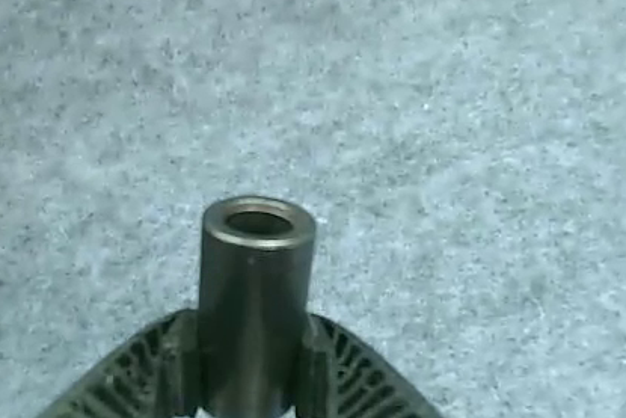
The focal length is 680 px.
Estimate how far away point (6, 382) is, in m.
0.19
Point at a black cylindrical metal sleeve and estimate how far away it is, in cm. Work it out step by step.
Pixel: (257, 239)
Endpoints: (199, 307), (305, 313)
Span in the image = sqrt((305 - 199)^2 + (313 - 307)^2) = 106 px
Real span: about 1.7 cm
Distance from the camera = focal length * real span / span in the image = 680 * 1.7 / 106 = 10.9 cm
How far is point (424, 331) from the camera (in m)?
0.18
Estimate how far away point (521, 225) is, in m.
0.18
